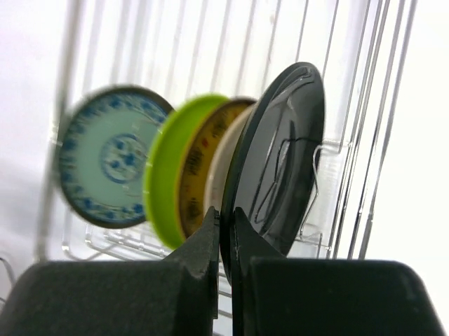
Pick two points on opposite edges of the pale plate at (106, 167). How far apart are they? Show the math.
Actual span ≈ 13.4 cm
Opposite edges: (92, 223), (123, 87)
Span in pixels = sqrt((123 - 92)^2 + (223 - 87)^2) = 139 px
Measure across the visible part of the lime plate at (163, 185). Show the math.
Actual span ≈ 11.2 cm
Opposite edges: (155, 231), (197, 96)
Span in pixels = sqrt((197 - 155)^2 + (231 - 96)^2) = 141 px
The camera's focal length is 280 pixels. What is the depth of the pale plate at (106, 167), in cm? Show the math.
Distance = focal length * actual span / span in pixels = 280 * 13.4 / 139 = 27.0 cm
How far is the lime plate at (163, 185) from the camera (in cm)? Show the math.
Distance = focal length * actual span / span in pixels = 280 * 11.2 / 141 = 22.2 cm
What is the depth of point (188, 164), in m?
0.204
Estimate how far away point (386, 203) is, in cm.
28.2
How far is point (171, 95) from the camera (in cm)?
35.9
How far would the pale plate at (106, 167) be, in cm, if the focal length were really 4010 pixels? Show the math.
Distance = focal length * actual span / span in pixels = 4010 * 13.4 / 139 = 386.6 cm
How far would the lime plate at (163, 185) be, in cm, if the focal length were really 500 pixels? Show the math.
Distance = focal length * actual span / span in pixels = 500 * 11.2 / 141 = 39.7 cm
